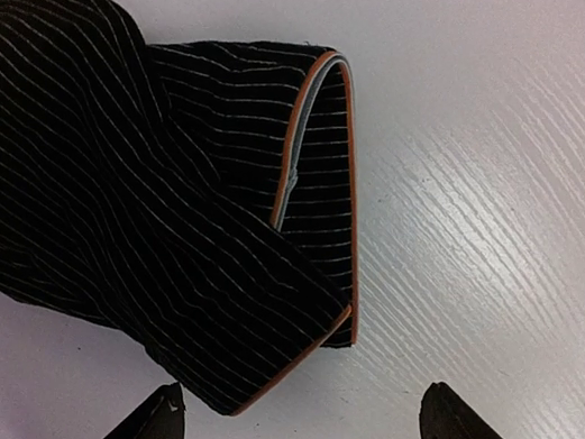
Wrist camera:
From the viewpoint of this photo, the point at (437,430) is 78mm away.
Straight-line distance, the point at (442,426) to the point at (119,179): 121mm.
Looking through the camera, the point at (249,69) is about 115mm away.
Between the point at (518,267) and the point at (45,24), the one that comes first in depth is the point at (45,24).
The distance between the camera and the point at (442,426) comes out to 75mm.
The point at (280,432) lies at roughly 154mm from the camera.
